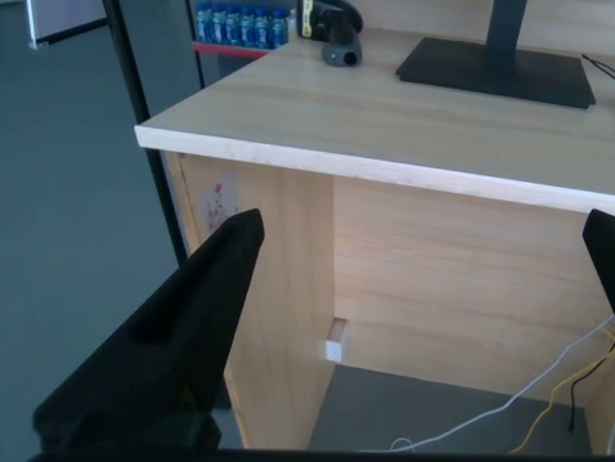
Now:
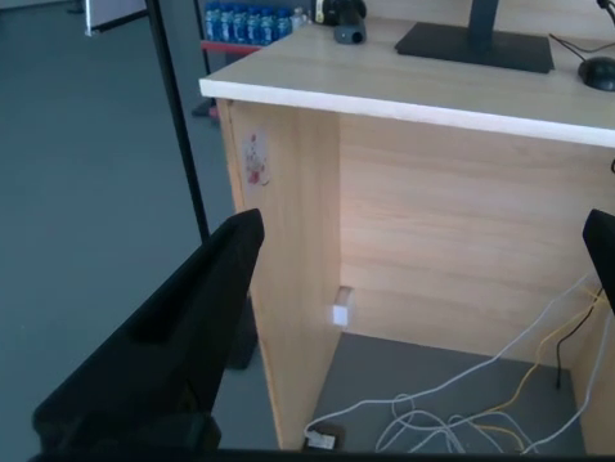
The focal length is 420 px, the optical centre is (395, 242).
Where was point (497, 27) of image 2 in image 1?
[520, 44]
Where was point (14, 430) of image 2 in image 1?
out of view
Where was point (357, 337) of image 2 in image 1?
[352, 370]
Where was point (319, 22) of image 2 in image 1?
[306, 36]
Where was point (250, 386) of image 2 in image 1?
[235, 428]
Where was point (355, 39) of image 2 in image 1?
[348, 61]
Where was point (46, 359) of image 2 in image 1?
[13, 393]
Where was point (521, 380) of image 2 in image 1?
[531, 421]
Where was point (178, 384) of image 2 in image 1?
on the gripper
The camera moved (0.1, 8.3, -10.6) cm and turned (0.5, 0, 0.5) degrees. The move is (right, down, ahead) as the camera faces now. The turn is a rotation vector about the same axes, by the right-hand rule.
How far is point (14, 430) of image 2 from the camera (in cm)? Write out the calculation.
Same point in image 1: out of view, so can't triangulate
Depth ≈ 114.1 cm
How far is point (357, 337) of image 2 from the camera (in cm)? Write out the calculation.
Same point in image 1: (352, 370)
Lens distortion: small
Corrected for the turn = (352, 370) rotated by (-0.5, 0, -0.5) degrees = (353, 374)
Disparity in y = 374 - 337 = 37 px
Pixels from centre = 374 - 242 = 132 px
Depth = (focal length * move down - pixels from centre * move ahead) / disparity = (420 * 8.3 - 132 * (-10.6)) / 37 = (3486 - (-1399.2)) / 37 = 4885.2 / 37 = 132.0 cm
